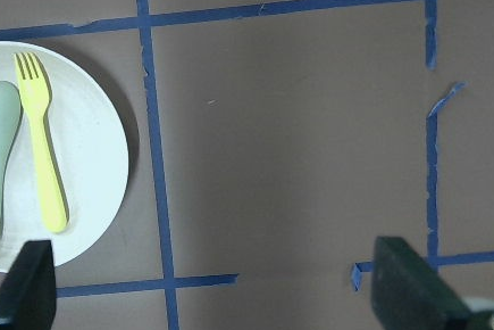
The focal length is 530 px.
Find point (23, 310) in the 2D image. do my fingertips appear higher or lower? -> higher
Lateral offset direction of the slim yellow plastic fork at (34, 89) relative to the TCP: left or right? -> left
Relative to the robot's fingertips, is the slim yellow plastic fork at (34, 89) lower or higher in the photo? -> higher
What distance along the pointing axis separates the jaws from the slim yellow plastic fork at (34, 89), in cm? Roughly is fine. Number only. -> 29
